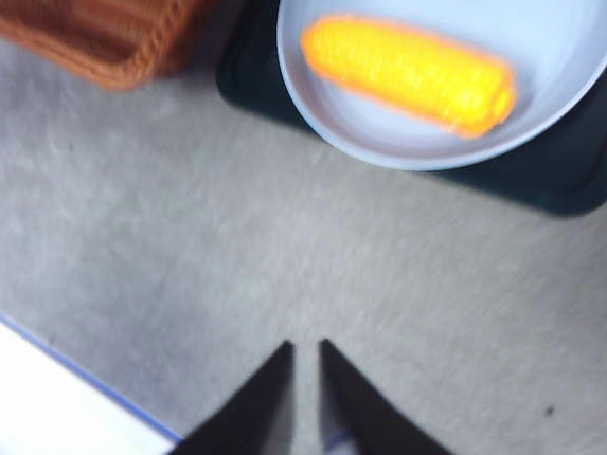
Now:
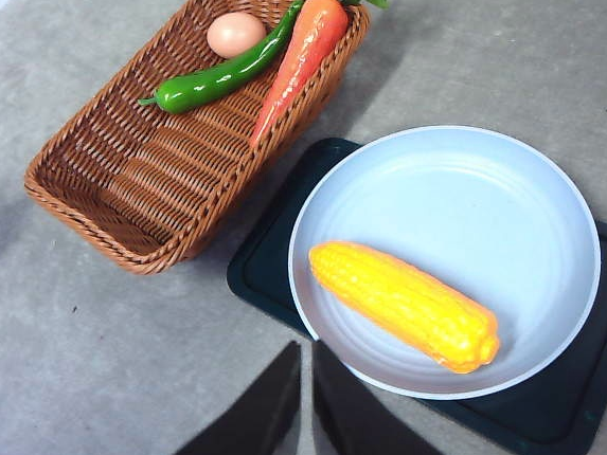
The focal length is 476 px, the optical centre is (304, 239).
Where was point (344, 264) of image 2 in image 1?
[339, 40]
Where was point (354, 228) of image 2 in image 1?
[348, 3]
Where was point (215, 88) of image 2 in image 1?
out of view
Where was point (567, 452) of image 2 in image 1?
[586, 200]
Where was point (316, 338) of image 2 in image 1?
[318, 130]
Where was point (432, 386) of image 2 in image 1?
[444, 155]
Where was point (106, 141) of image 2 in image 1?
out of view
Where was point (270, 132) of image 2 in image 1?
out of view
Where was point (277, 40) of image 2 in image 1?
out of view
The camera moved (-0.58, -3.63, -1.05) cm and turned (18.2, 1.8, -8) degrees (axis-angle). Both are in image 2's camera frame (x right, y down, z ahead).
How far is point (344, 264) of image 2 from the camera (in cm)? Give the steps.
In image 1: (339, 40)
Lens distortion: small
Corrected for the turn = (339, 40) rotated by (-18.2, -1.8, 8) degrees = (337, 207)
Shift in y = 207 - 264 = -57 px
Pixels from centre = 207 - 239 = -32 px
Depth = (focal length · move down - pixels from centre · move ahead) / shift = (476 · (-3.63) - (-32) · (-1.05)) / (-57) = (-1727.88 - 33.6) / (-57) = -1761.48 / (-57) = 30.9 cm
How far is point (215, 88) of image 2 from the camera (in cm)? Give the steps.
In image 1: out of view, so can't triangulate
Estimated depth ≈ 44.6 cm
